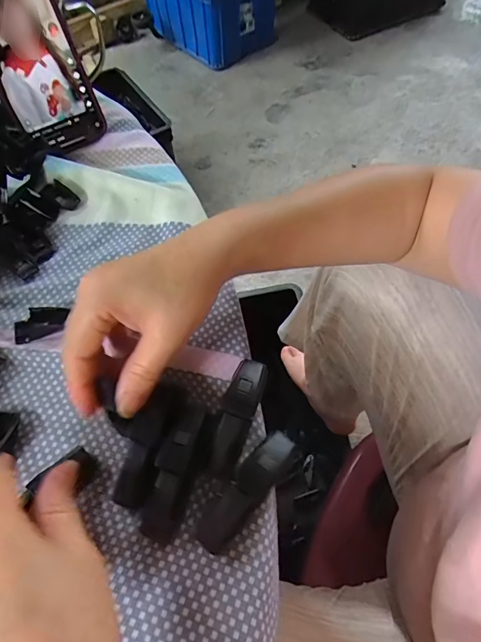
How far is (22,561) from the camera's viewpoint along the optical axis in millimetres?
148

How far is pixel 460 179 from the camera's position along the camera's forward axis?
0.957ft

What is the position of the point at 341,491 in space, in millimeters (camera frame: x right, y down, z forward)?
(137, 231, 547)

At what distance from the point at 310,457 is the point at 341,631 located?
2.312 feet

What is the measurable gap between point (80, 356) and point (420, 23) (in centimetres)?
259.0

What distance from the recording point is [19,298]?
11.93 inches

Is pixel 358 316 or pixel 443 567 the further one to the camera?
pixel 358 316

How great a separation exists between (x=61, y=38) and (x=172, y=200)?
17.5 cm

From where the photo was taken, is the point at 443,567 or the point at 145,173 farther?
the point at 145,173

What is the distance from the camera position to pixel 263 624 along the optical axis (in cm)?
20.4

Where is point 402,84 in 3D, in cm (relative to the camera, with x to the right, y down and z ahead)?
(77.1, -112.5, 192.6)

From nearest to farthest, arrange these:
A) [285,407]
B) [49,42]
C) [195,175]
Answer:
[49,42] → [285,407] → [195,175]

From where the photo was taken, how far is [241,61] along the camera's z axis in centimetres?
214.2

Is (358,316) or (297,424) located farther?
(297,424)

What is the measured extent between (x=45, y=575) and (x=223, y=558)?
0.097m

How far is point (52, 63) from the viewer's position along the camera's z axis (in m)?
0.360

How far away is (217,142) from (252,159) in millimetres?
163

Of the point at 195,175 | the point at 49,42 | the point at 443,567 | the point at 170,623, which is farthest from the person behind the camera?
the point at 195,175

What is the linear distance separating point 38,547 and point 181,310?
0.121 meters

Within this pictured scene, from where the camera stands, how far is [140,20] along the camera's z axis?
2.219 m

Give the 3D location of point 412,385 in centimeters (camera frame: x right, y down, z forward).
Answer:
(16.8, 6.3, 39.5)

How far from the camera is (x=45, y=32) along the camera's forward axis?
348mm

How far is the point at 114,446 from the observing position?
0.814ft
